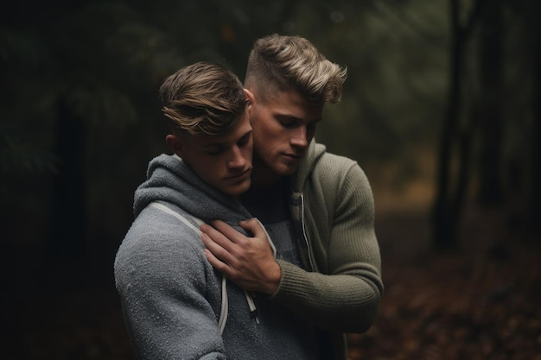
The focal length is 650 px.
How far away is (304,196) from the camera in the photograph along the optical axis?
271 centimetres

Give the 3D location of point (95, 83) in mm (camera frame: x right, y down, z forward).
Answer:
(-1461, -808, 5402)

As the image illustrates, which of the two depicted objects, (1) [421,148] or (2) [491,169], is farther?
(1) [421,148]

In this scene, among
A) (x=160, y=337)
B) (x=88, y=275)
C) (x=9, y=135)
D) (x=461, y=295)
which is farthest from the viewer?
(x=88, y=275)

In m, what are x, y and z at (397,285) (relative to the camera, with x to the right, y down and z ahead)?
(1.58, 1.31, 8.02)

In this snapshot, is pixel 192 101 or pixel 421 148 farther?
pixel 421 148

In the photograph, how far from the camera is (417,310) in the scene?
689cm

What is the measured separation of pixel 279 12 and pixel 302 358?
16.9 ft

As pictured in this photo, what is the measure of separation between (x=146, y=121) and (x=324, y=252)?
4096 millimetres

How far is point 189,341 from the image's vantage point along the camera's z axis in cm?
204

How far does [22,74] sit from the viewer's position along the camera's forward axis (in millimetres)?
6516

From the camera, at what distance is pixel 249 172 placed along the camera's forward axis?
94.3 inches

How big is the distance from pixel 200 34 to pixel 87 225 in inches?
175

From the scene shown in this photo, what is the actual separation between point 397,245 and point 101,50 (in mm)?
6447

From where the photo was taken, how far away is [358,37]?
10.6 m

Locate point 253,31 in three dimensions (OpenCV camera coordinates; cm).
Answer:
(-17, -151, 658)

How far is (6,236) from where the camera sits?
1018cm

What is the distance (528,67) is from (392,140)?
11.7 ft

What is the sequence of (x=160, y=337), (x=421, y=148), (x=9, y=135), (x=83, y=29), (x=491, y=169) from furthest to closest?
1. (x=421, y=148)
2. (x=491, y=169)
3. (x=83, y=29)
4. (x=9, y=135)
5. (x=160, y=337)

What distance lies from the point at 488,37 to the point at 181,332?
395 inches

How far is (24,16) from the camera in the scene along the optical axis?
19.7ft

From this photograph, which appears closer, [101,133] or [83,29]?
[83,29]

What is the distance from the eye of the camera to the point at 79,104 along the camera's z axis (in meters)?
5.22
